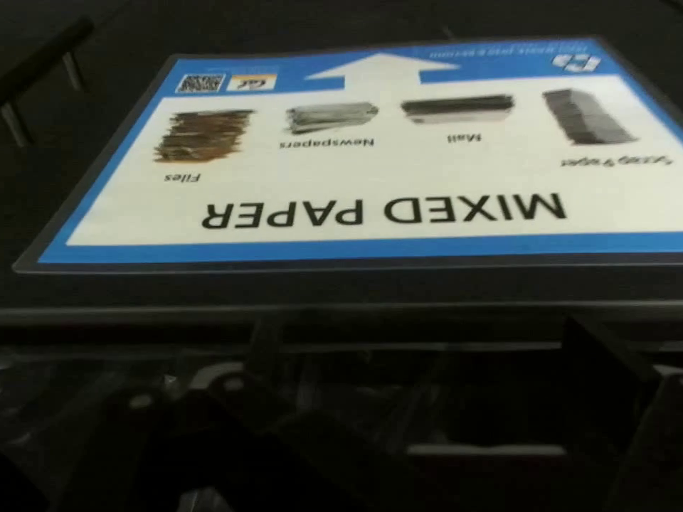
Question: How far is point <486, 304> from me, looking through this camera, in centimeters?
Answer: 18.5 centimeters

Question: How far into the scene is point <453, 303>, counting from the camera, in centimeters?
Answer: 18.5 centimeters

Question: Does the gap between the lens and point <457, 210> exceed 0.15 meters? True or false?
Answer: true

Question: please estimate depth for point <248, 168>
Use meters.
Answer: 0.259 meters

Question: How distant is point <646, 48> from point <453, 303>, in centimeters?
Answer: 27.7 centimeters

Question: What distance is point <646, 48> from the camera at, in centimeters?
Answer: 35.0 centimeters

